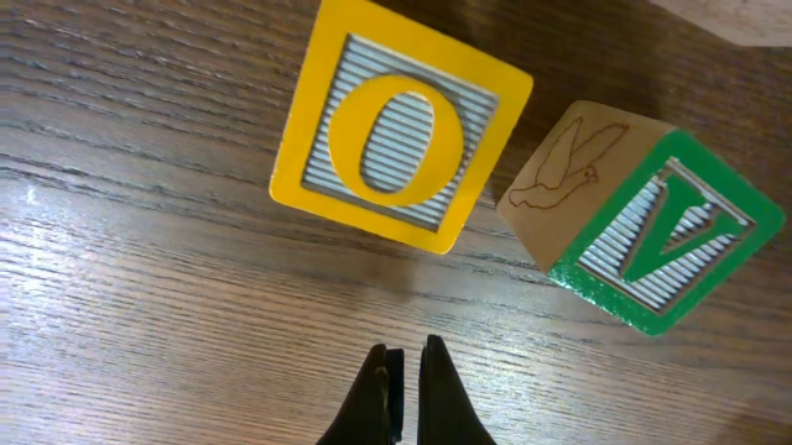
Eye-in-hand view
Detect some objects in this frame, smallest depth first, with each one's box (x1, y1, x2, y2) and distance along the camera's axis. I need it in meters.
1. yellow letter block: [270, 0, 532, 253], 0.057 m
2. wooden block: [497, 101, 783, 335], 0.065 m

